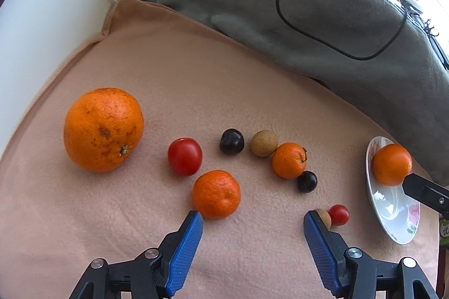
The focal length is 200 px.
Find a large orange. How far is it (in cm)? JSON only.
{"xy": [216, 192], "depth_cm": 15.0}
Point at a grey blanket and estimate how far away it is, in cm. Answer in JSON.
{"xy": [414, 103], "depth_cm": 23.5}
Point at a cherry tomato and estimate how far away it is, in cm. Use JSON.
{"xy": [184, 152], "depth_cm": 15.6}
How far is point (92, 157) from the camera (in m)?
0.109
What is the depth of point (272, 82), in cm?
26.1
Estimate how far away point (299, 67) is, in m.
0.263
